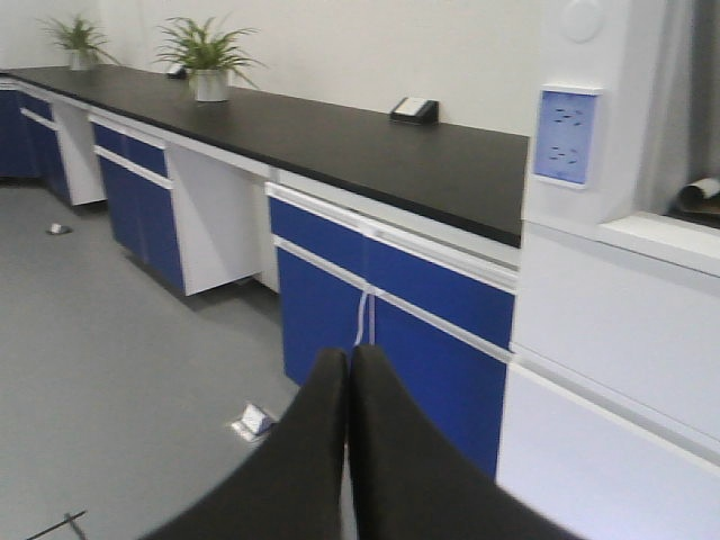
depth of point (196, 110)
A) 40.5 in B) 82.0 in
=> B
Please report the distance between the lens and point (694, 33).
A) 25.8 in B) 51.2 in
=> A
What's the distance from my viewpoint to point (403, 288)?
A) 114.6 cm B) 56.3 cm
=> A
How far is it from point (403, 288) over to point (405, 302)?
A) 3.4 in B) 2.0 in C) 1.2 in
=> C
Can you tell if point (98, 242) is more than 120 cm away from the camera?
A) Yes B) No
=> A
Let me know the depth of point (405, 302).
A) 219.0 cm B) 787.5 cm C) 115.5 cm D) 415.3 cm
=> C
